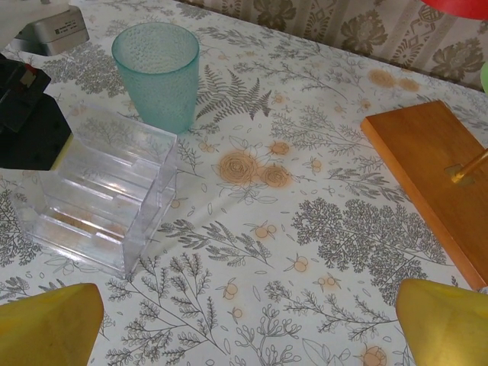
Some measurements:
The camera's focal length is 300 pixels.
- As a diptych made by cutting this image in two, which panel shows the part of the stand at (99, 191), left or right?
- Left
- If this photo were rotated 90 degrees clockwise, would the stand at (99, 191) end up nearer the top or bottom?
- Top
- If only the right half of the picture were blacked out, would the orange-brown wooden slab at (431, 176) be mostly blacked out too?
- Yes
